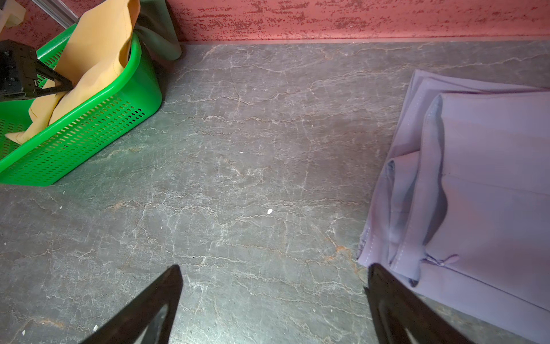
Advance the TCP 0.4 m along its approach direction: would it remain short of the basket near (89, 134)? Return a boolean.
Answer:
False
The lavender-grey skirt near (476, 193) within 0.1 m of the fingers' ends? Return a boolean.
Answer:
False
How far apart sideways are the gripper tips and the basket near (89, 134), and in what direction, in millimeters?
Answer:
325 to the left
